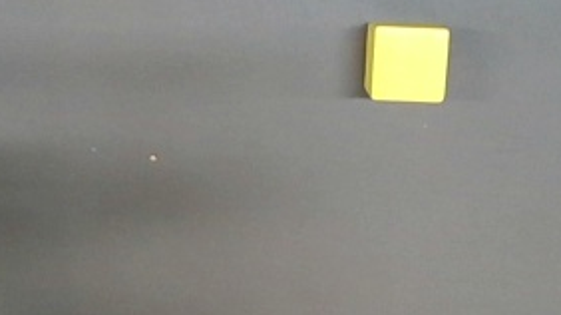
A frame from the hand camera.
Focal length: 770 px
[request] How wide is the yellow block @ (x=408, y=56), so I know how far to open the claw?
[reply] approx. 5.2 cm
